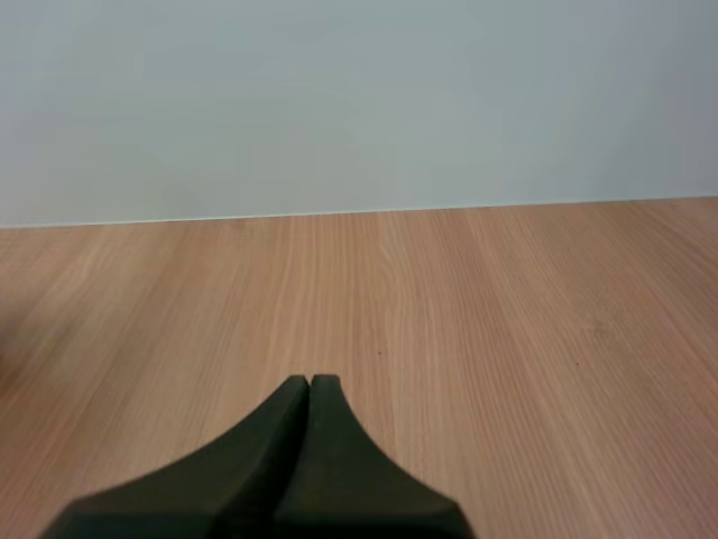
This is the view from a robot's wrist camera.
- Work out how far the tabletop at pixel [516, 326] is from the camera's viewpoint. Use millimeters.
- 294 millimeters
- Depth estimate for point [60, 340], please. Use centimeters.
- 30 centimeters
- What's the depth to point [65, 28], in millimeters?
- 316 millimeters
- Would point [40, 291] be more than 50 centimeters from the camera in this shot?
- no
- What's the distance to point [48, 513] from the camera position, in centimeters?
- 21 centimeters
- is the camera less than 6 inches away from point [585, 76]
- no
